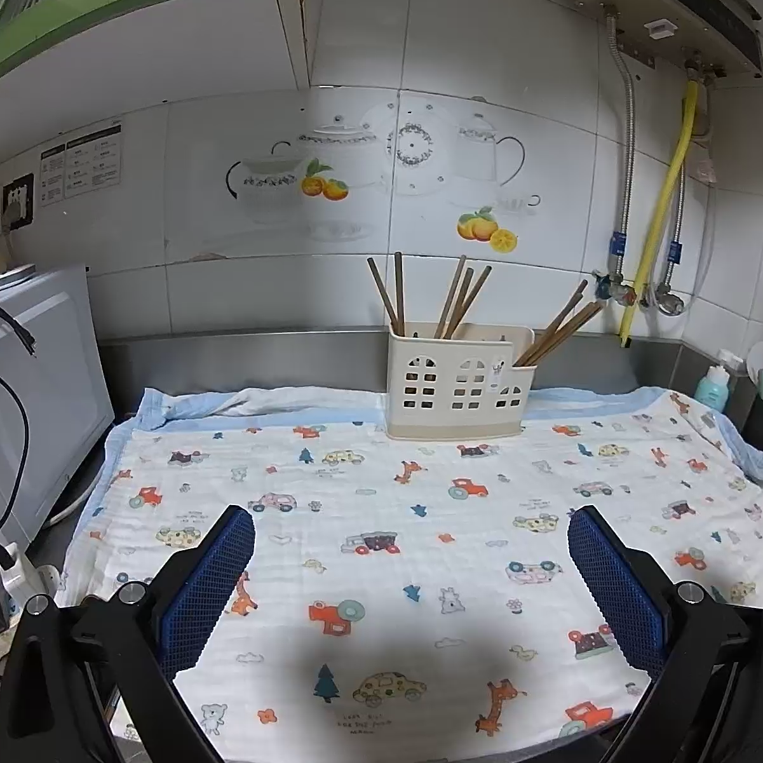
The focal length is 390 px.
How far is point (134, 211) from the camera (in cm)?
41.3
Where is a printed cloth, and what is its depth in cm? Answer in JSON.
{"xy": [411, 614], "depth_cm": 28.7}
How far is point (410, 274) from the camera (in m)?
0.55
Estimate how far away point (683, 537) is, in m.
0.36
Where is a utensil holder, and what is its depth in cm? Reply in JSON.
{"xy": [461, 387], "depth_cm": 48.9}
